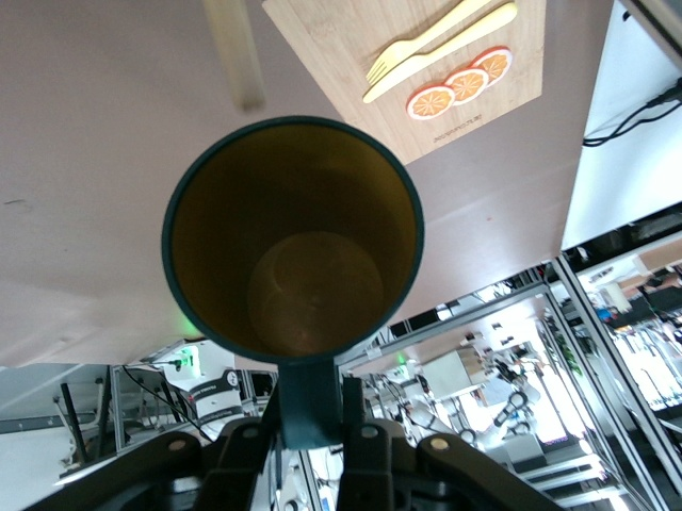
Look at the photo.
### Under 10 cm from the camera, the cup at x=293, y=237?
no

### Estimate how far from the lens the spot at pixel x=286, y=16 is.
34.8 cm

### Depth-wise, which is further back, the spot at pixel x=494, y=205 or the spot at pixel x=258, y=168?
the spot at pixel x=494, y=205

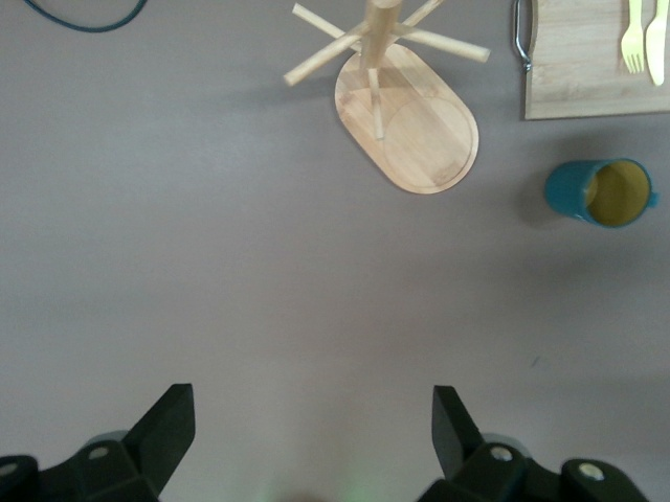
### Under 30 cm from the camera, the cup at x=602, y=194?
no

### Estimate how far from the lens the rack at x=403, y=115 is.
54.2 cm

